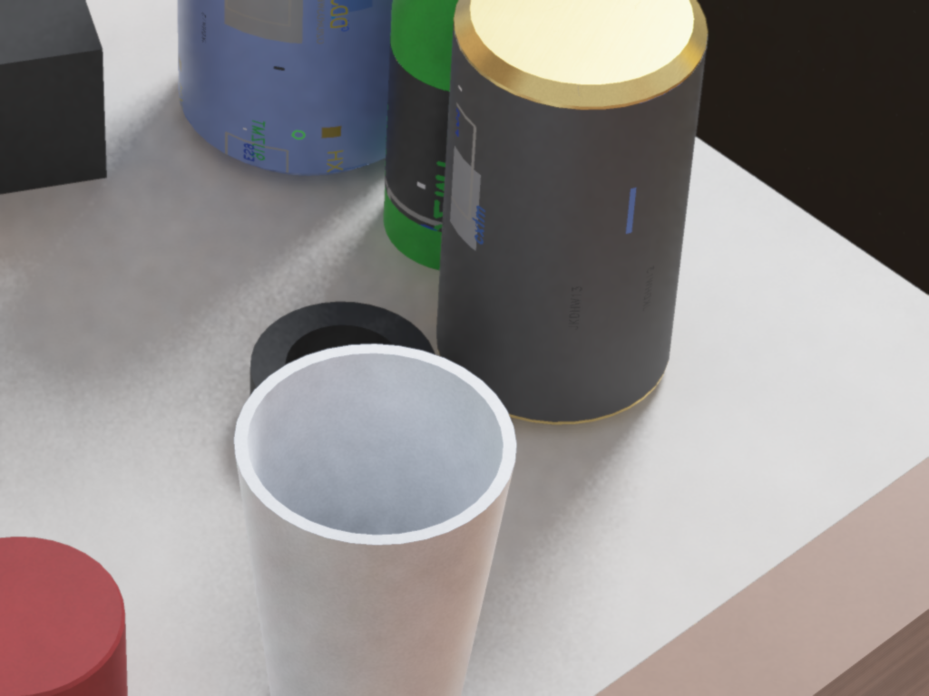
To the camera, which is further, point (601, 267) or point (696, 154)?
point (696, 154)

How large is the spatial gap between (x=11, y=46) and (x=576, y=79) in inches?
7.70

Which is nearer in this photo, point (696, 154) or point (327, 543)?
point (327, 543)

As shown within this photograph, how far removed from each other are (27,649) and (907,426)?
0.269 metres

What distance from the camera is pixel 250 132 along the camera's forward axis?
104.9 cm

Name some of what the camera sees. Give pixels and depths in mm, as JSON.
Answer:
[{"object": "cup", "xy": [372, 477], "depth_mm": 894}]

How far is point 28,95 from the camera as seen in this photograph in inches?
40.51

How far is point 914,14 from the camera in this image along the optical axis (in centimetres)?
139.1

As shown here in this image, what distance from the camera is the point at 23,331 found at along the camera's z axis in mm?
1010

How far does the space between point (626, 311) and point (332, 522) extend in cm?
11.3

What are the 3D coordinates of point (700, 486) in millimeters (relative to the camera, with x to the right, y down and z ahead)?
(64, 38, 978)

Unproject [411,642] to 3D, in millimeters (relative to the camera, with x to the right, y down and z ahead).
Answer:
(-13, 71, 857)

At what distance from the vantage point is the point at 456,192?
0.955 m

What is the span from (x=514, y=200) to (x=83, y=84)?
161mm

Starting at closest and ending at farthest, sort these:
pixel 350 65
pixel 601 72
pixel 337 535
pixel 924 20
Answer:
pixel 337 535 → pixel 601 72 → pixel 350 65 → pixel 924 20

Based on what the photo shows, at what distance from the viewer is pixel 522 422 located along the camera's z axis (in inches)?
39.09

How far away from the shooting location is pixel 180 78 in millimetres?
1069

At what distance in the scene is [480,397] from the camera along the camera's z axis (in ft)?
2.827
